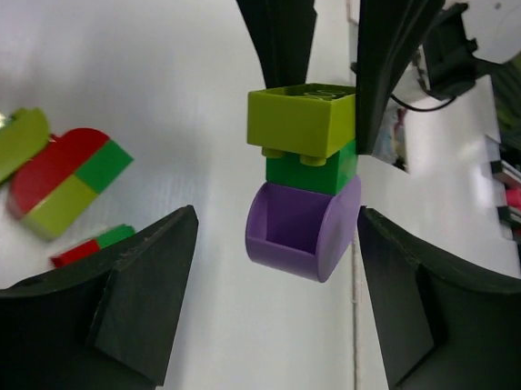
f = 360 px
> If a scanner read this picture from top to bottom, which of the yellow-green lego at 307,119 or the purple lego at 299,230 would get scanned first?
The yellow-green lego
> If the robot collected items in top-down order as shown in the photo, which of the purple lego at 299,230 or the yellow-green lego at 307,119 would be collected earlier?
The yellow-green lego
